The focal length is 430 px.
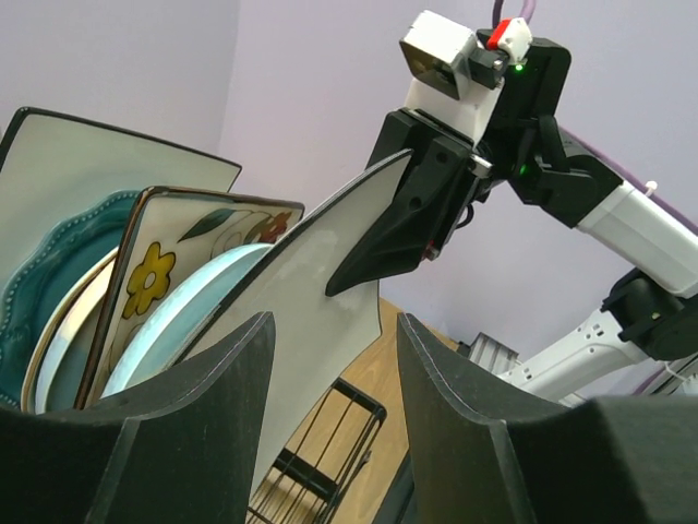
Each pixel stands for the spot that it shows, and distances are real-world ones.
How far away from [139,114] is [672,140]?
903mm

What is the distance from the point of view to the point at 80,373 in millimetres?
238

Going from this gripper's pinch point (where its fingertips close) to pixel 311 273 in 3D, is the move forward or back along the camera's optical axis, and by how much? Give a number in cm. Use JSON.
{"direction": "forward", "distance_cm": 10.4}

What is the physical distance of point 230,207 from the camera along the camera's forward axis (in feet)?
0.93

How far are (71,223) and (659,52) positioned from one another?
77.6 centimetres

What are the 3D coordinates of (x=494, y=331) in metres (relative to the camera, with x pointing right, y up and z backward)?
(0.308, -0.138, -0.920)

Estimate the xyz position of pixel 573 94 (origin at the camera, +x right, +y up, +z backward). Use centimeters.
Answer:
(35.8, 27.9, -68.4)

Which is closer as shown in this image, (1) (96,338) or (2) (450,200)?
(1) (96,338)

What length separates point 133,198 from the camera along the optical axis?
0.974 ft

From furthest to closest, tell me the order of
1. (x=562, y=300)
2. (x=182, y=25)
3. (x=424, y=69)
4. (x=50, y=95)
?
(x=562, y=300), (x=182, y=25), (x=50, y=95), (x=424, y=69)

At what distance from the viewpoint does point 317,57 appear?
82.9cm

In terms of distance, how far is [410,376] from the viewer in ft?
0.35

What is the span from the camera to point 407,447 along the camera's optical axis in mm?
668

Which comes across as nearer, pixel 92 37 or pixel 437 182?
pixel 437 182

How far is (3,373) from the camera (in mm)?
262

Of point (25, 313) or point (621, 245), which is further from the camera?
point (621, 245)

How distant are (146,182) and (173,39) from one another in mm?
579

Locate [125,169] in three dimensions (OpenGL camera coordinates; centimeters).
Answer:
(-16.1, 6.9, -30.1)

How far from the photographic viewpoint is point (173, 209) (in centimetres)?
23.5

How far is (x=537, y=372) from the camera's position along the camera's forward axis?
1.794 feet

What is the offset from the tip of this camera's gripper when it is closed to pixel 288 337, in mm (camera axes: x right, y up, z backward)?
(-34, -26, -124)

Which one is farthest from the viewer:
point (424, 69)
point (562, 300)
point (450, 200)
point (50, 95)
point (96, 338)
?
point (562, 300)

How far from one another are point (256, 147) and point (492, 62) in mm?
814

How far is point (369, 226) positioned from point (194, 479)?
218 millimetres

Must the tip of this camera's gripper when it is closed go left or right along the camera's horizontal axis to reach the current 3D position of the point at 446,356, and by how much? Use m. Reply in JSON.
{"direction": "right", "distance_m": 0.028}

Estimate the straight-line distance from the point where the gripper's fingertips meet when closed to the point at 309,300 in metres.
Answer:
0.12

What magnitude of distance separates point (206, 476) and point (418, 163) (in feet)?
0.79
